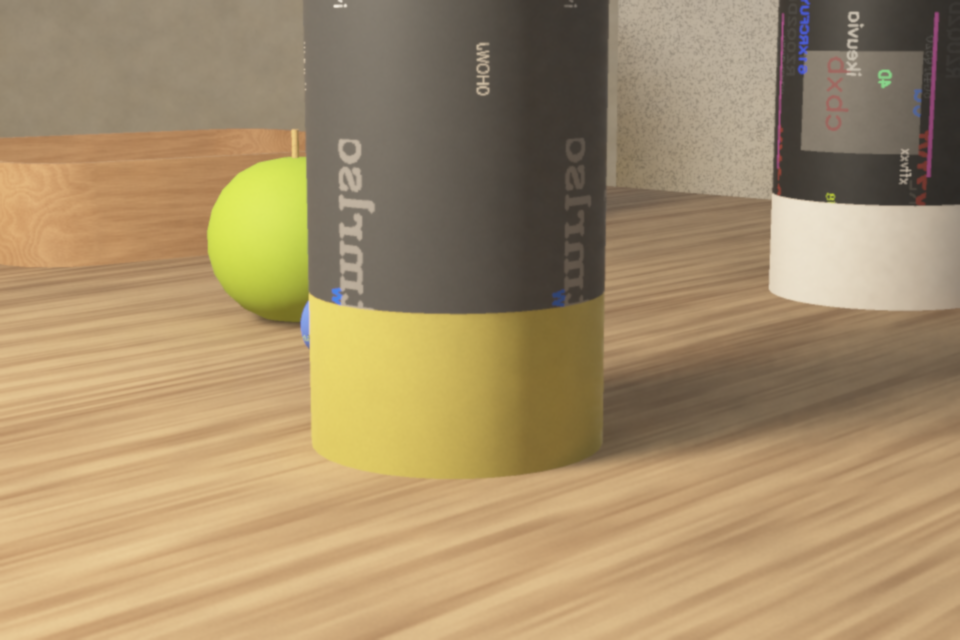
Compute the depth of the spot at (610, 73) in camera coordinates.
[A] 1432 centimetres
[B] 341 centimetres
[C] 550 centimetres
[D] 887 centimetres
B
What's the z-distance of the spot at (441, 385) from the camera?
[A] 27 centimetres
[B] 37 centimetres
B
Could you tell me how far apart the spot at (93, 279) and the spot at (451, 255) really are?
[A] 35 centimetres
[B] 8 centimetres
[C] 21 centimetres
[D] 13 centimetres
A
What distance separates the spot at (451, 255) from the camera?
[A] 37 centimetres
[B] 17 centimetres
A
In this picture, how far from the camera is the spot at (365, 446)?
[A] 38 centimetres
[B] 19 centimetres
A
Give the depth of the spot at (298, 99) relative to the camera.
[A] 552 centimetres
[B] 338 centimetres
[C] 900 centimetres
B
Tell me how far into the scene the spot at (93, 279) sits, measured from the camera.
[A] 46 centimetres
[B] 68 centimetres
B
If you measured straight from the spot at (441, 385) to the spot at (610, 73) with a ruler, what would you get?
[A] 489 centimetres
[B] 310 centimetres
B
